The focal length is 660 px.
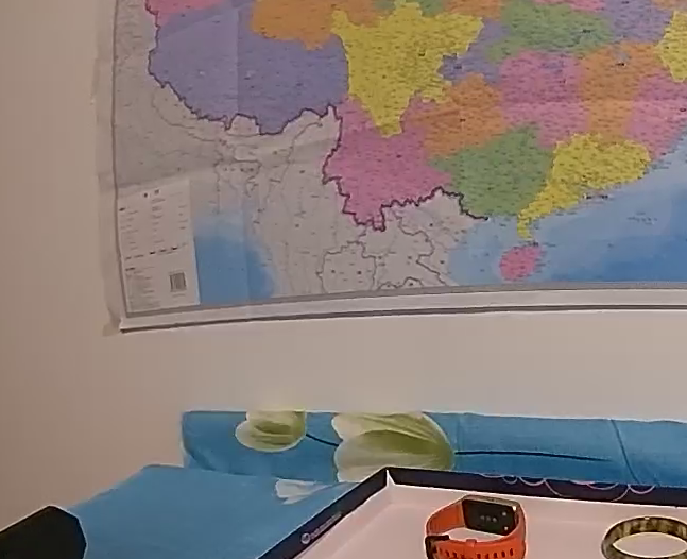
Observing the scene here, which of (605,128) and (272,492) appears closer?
(605,128)

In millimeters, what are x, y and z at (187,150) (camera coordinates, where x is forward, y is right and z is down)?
(703, -176, -146)

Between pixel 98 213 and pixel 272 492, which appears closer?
pixel 272 492

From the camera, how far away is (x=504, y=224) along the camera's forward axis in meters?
0.53

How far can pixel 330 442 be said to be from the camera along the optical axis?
0.60 meters

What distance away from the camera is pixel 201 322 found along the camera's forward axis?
0.71 metres

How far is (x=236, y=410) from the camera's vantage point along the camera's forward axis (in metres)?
0.69

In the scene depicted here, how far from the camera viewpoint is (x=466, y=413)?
554 millimetres

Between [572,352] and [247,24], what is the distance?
46.5 centimetres

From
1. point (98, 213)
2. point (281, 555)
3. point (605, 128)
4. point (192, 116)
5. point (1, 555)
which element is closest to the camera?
point (1, 555)

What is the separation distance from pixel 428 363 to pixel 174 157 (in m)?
0.37

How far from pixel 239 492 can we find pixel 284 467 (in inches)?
3.05

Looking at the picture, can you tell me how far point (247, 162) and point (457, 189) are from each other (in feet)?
0.75

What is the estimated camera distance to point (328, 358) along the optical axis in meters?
0.63

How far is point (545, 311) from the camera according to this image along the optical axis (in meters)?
0.51

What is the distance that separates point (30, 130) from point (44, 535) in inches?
34.72

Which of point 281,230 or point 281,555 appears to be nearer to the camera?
point 281,555

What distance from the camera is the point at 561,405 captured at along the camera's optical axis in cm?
51.0

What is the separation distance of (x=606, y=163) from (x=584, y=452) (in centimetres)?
23.2

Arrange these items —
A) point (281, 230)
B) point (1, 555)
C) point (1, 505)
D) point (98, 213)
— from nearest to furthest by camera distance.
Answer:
point (1, 555)
point (281, 230)
point (98, 213)
point (1, 505)

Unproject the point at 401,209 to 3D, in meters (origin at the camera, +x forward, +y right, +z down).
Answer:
(0.574, 0.050, -0.061)

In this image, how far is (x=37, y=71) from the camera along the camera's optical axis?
860 mm

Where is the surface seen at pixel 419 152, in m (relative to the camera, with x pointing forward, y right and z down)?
(0.560, 0.062, -0.111)
